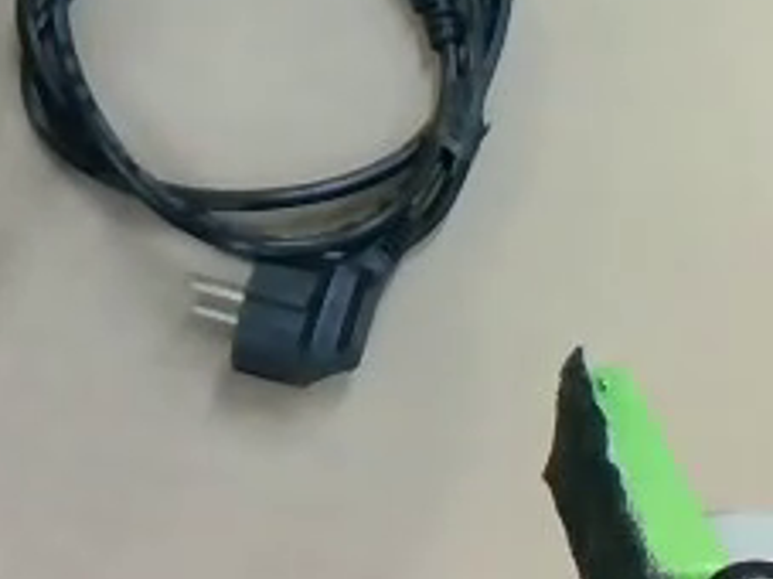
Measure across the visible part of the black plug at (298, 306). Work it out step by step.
Actual size ≈ 3.4 cm
Endpoints: (293, 263), (307, 381)
Size in pixels = √((307 - 293)² + (381 - 263)²) = 119 px
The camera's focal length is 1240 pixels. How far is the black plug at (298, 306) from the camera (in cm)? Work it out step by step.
Depth = focal length × actual size / size in pixels = 1240 × 3.4 / 119 = 35.4 cm
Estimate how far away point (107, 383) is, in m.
0.36
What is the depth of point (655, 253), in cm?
38.2
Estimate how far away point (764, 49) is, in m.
0.41
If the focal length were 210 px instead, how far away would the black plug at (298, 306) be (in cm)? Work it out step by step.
Depth = focal length × actual size / size in pixels = 210 × 3.4 / 119 = 6.0 cm
